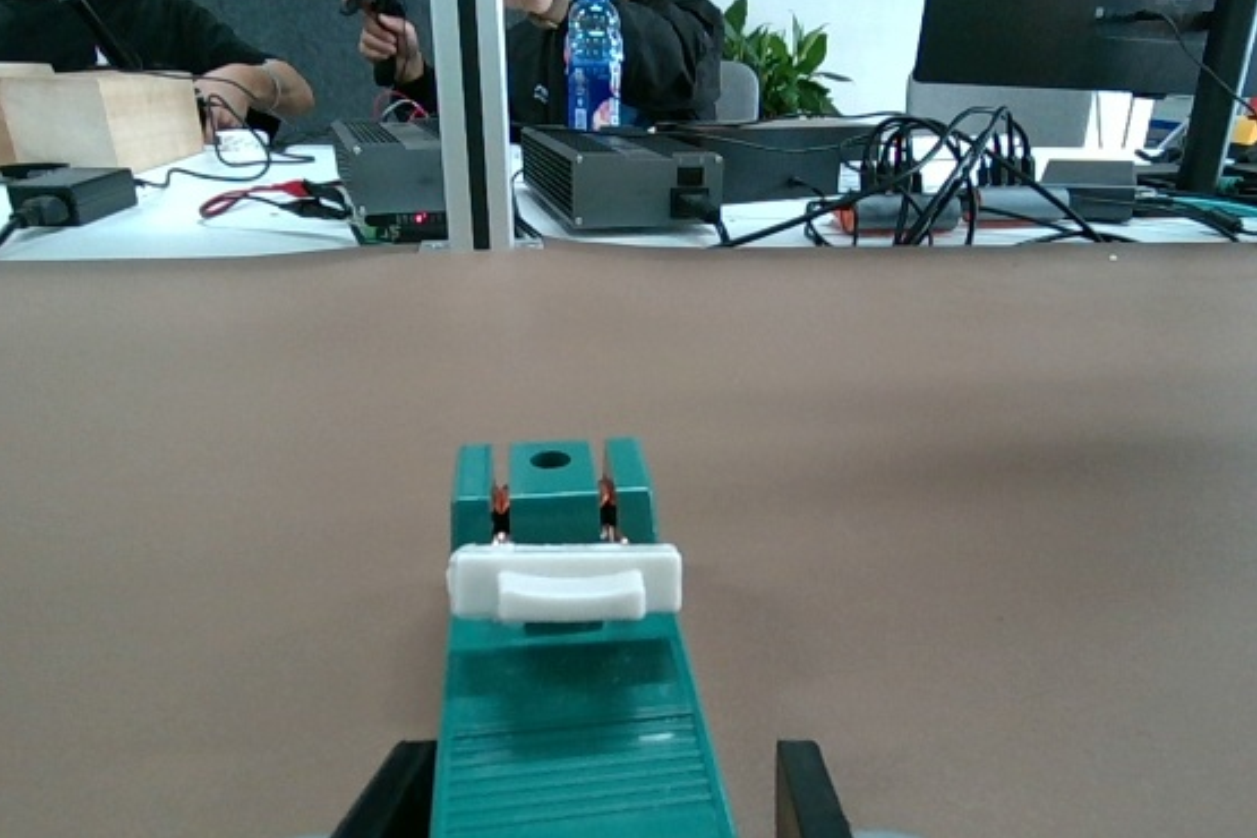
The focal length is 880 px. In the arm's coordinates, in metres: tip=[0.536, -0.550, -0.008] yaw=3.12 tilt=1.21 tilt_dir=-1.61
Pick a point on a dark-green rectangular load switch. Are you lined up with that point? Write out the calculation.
Dark-green rectangular load switch: at (574, 748)
Where the gripper would land, going straight down: (611, 783)
Offset right in the picture ≈ -0.004 m
Offset up in the picture ≈ -0.023 m (measured in the arm's xy plane; from this camera angle, the point appears above the landing spot)
Picture right, in the arm's axes = (cos(yaw), sin(yaw)) = (cos(3.12), sin(3.12)) = (-1.000, 0.022)
Picture up, in the arm's axes = (-sin(yaw), cos(yaw)) = (-0.022, -1.000)
Move = offset right × picture right + offset up × picture up = -0.004 × (-1.000, 0.022) + (-0.023) × (-0.022, -1.000) = (0.005, 0.023) m
Goal = tip + move = (0.536, -0.550) + (0.005, 0.023) = (0.541, -0.527) m
Length of the move = √(0.005² + 0.023²) = 0.024 m
Lined up (within 0.02 m)? 0.024 ≥ 0.02, so no
